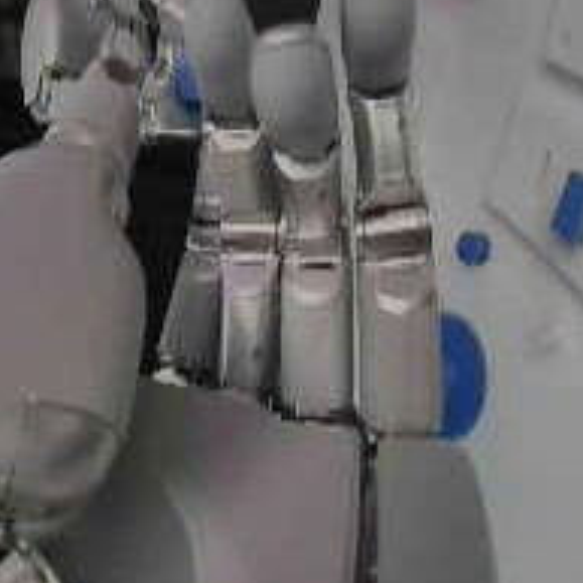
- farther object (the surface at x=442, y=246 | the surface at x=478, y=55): the surface at x=442, y=246
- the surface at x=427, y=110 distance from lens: 26.4 cm
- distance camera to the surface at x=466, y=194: 24.2 cm
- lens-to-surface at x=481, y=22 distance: 21.8 cm
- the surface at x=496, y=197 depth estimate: 22.0 cm
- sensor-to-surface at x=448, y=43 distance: 24.2 cm
